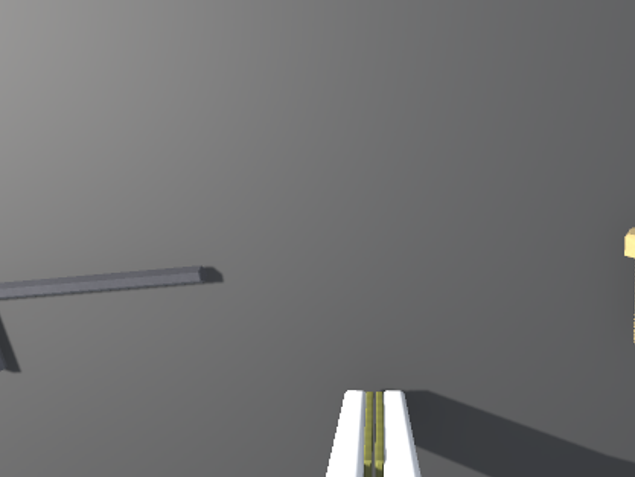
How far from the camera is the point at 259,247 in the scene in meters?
0.12

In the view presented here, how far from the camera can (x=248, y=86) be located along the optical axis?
0.11m

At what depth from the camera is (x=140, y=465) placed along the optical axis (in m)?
0.15

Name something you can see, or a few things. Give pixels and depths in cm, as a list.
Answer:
- hex key [55, 287]: 13.1 cm

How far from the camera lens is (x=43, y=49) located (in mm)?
119

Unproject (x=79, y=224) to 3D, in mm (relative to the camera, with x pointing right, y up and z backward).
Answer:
(-55, 3, -129)

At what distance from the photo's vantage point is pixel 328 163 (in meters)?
0.11

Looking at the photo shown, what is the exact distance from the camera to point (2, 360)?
143 mm

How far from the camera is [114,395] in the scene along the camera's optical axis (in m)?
0.14

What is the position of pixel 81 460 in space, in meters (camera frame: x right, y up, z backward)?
(-0.066, -0.063, -0.150)

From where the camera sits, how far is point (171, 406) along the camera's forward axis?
139 mm

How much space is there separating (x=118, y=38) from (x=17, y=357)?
87mm

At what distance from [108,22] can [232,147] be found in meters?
0.04
